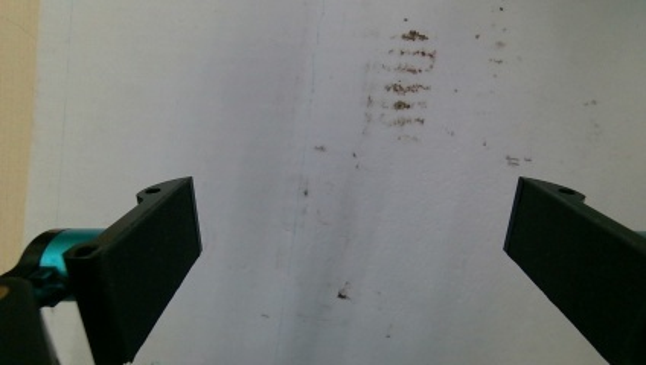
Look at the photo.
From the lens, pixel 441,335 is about 23 centimetres away.
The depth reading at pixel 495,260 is 22 centimetres.
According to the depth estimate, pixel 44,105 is 24 centimetres from the camera.
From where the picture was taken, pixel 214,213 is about 23 centimetres away.
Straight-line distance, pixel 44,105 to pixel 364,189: 24 centimetres.
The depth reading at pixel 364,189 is 22 centimetres.
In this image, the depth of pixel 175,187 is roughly 9 centimetres.
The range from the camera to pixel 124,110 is 24 centimetres.
